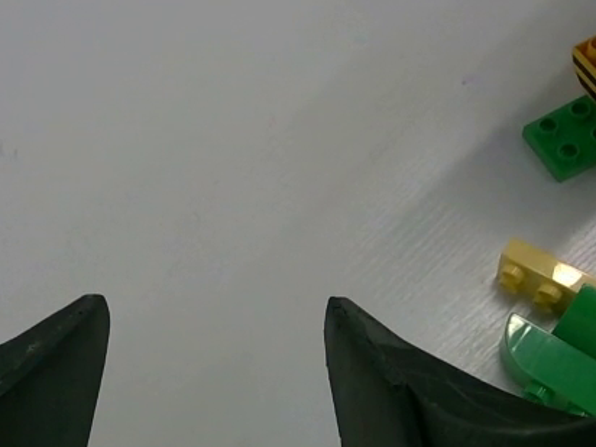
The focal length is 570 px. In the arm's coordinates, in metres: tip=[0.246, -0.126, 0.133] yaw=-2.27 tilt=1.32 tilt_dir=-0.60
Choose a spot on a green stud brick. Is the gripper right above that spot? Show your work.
Green stud brick: at (573, 139)
Spot straight below the gripper: (326, 389)
Offset right in the image: about 0.128 m
Offset up in the image: about 0.105 m
Image right, in the arm's axes = (cos(yaw), sin(yaw)) = (cos(-2.27), sin(-2.27)) = (-0.644, -0.765)
Image up, in the arm's axes = (-sin(yaw), cos(yaw)) = (0.765, -0.644)
Move = offset right * image right + offset up * image up = 0.128 * (-0.644, -0.765) + 0.105 * (0.765, -0.644) = (-0.002, -0.166) m
Goal = tip + move = (0.246, -0.126) + (-0.002, -0.166) = (0.244, -0.292) m
Distance to move = sqrt((-0.002)^2 + (-0.166)^2) = 0.166 m
Lined up (within 0.02 m)? 0.166 >= 0.02, so no
